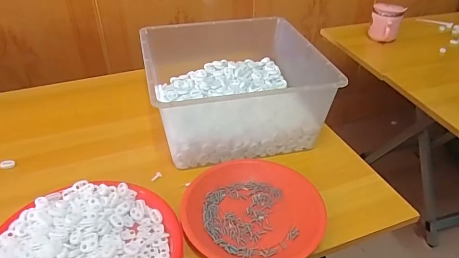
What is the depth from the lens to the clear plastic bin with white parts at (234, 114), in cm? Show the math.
Edges: (146, 81), (348, 81)
Real span across the line of sight: about 36.5 cm
Span in the image = 348 - 146 = 202 px
Focal length: about 370 px
Depth = focal length * real span / span in the image = 370 * 36.5 / 202 = 66.9 cm
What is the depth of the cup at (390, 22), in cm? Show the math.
Edges: (390, 3), (382, 42)
Real span across the line of sight: about 10.6 cm
Span in the image = sqrt((390 - 382)^2 + (42 - 3)^2) = 40 px
Depth = focal length * real span / span in the image = 370 * 10.6 / 40 = 98.0 cm
